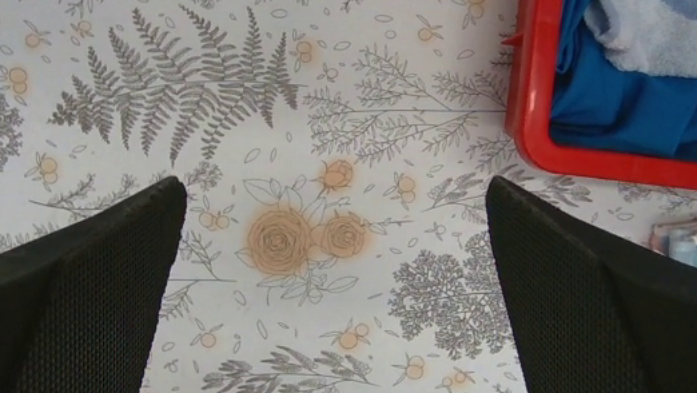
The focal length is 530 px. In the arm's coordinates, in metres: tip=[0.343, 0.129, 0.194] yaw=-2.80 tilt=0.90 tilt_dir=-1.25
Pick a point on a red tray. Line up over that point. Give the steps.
Red tray: pixel (522, 122)
Going straight down, the gripper lands at: (329, 159)
Offset right in the image ≈ 0.097 m
Offset up in the image ≈ 0.022 m
Image right, in the arm's axes = (cos(yaw), sin(yaw)) = (cos(-2.80), sin(-2.80)) = (-0.942, -0.335)
Image up, in the arm's axes = (-sin(yaw), cos(yaw)) = (0.335, -0.942)
Move = offset right × image right + offset up × image up = 0.097 × (-0.942, -0.335) + 0.022 × (0.335, -0.942) = (-0.084, -0.053) m
Target = tip + move = (0.343, 0.129) + (-0.084, -0.053) = (0.259, 0.076) m
Distance to move = √((-0.084)² + (-0.053)²) = 0.099 m
Already lined up (within 0.02 m)? 0.099 ≥ 0.02, so no
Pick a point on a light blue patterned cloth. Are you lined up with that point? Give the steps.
Light blue patterned cloth: pixel (677, 10)
Going straight down, the gripper lands at: (329, 159)
Offset right in the image ≈ 0.201 m
Offset up in the image ≈ 0.088 m
Image right, in the arm's axes = (cos(yaw), sin(yaw)) = (cos(-2.80), sin(-2.80)) = (-0.942, -0.335)
Image up, in the arm's axes = (-sin(yaw), cos(yaw)) = (0.335, -0.942)
Move = offset right × image right + offset up × image up = 0.201 × (-0.942, -0.335) + 0.088 × (0.335, -0.942) = (-0.160, -0.150) m
Target = tip + move = (0.343, 0.129) + (-0.160, -0.150) = (0.183, -0.021) m
Distance to move = √((-0.160)² + (-0.150)²) = 0.219 m
Lined up (within 0.02 m)? 0.219 ≥ 0.02, so no
